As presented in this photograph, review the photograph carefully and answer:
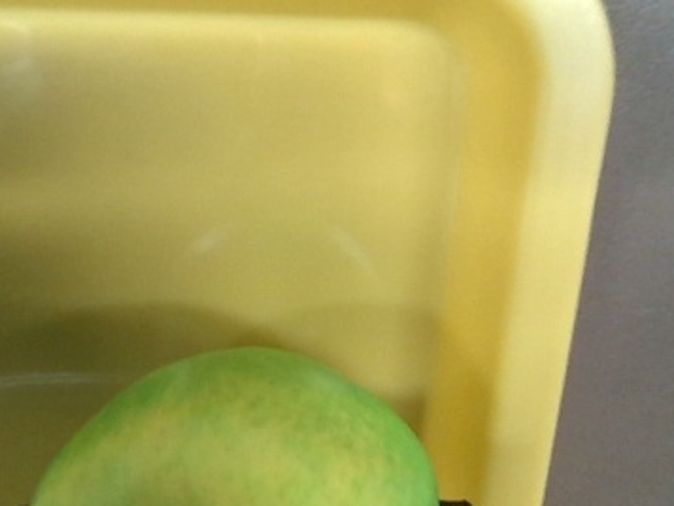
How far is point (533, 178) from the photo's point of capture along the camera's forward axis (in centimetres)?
13.9

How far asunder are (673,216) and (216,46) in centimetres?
11.2

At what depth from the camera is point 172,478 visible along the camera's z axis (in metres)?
0.112

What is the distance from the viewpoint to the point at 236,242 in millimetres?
169

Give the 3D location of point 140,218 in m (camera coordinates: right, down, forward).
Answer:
(-0.046, -0.008, 0.168)

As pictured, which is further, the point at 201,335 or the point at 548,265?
the point at 201,335

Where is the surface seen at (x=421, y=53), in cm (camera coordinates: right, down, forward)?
(1.8, -4.2, 15.5)

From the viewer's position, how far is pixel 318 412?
12.5cm

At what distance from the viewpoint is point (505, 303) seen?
148 millimetres

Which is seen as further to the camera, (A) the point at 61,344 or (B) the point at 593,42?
(A) the point at 61,344

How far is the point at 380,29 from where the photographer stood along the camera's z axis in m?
0.154

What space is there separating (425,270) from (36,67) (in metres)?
0.098

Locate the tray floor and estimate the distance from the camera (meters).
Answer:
(61,180), 0.165 meters

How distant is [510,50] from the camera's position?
5.44 inches

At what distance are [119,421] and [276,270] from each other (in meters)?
0.059

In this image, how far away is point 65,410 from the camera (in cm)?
18.3

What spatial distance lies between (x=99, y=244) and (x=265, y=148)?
0.046 meters
